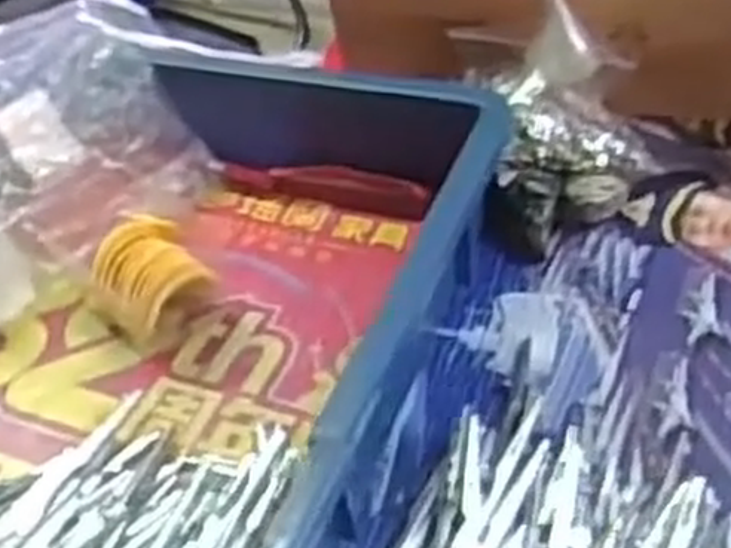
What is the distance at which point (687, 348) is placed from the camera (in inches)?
21.18

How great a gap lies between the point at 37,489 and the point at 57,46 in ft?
0.78

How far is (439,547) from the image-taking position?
0.47 metres

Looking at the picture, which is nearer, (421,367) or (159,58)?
(421,367)

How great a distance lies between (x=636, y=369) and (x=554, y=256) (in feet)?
0.28

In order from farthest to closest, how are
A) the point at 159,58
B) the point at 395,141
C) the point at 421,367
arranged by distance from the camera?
the point at 395,141 → the point at 159,58 → the point at 421,367

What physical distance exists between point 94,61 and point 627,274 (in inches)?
11.83

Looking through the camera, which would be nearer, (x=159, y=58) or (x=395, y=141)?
(x=159, y=58)

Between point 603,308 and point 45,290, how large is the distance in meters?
0.28

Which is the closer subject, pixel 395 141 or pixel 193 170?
pixel 193 170

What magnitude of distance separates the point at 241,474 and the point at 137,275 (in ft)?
0.37

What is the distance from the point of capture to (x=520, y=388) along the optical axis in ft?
1.75

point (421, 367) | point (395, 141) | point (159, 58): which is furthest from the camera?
point (395, 141)

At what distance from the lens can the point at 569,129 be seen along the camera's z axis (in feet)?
1.95

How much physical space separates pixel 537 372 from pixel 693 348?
73 millimetres

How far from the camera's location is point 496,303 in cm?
57.4

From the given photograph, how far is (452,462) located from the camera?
490 millimetres

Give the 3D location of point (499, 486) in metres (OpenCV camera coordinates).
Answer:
(0.054, 0.085, 0.474)

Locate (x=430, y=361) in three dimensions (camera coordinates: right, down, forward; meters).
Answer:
(0.031, 0.041, 0.552)

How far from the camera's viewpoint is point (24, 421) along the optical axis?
551 millimetres

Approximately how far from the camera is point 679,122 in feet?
2.16

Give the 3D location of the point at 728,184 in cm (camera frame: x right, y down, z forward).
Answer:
(19.3, -4.7, 61.2)

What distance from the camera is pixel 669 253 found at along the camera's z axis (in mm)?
586
